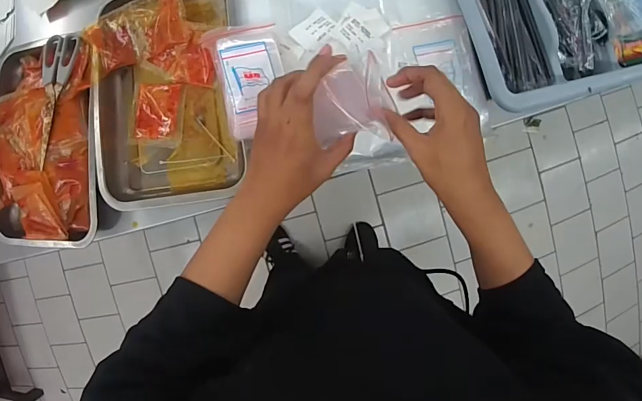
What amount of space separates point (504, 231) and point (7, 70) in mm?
727

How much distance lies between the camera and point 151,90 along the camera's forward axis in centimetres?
53.3

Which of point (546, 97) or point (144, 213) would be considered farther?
point (144, 213)

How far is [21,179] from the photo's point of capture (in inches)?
19.31

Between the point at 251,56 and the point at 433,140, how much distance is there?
0.844ft

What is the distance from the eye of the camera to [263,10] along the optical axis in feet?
1.671

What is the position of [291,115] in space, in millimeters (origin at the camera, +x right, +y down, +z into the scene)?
(-26, -73, 355)

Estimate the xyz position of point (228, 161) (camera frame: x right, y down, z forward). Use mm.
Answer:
(-124, -51, 542)

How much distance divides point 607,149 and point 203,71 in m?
1.575

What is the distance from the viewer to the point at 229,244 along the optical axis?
37.6 centimetres

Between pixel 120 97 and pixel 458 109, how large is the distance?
452mm

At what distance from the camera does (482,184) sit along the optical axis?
34.8 cm

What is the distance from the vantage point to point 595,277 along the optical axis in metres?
1.378

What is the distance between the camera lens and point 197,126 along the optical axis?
540 mm

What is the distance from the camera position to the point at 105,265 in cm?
140.5

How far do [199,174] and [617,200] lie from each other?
1.606 m

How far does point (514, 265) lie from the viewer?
359 mm

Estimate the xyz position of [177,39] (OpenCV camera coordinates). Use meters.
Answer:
(-0.201, -0.221, 0.523)

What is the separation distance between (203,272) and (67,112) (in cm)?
32.8
